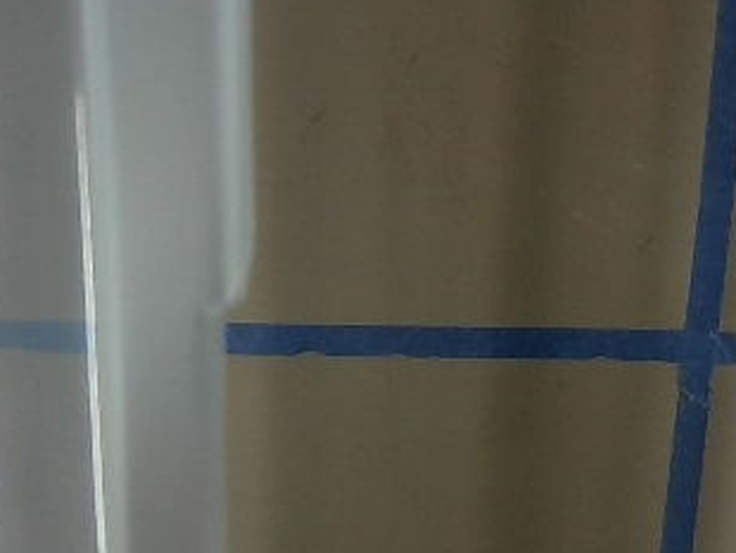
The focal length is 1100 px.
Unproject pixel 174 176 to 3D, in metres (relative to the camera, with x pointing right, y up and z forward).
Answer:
(-0.055, 0.028, 0.313)

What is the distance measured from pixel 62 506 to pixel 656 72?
0.720 ft

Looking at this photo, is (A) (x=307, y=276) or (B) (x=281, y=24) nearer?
(B) (x=281, y=24)

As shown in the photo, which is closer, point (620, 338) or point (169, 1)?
point (169, 1)

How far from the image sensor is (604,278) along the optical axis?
12.66 inches

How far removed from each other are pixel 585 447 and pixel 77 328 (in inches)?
6.18

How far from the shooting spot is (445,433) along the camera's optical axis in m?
0.336

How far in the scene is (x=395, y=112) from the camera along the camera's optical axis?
307 mm

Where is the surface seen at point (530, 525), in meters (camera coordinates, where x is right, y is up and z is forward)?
(0.051, -0.078, 0.345)

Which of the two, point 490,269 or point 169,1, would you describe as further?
point 490,269

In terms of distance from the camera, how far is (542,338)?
0.327 metres

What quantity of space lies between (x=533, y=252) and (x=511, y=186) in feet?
0.068

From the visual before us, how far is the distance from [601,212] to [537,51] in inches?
1.96

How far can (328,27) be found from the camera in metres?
0.301

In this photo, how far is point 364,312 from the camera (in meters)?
0.325

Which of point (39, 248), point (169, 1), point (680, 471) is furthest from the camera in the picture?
point (680, 471)

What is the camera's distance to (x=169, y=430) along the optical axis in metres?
0.335

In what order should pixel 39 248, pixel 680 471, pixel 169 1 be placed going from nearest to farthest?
pixel 169 1 → pixel 39 248 → pixel 680 471

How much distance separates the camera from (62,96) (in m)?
0.306

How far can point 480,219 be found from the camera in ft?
1.038

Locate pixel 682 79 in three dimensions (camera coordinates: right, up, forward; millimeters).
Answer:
(87, 54, 305)

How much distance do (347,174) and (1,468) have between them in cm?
14.1

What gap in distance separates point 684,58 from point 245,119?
0.122 meters
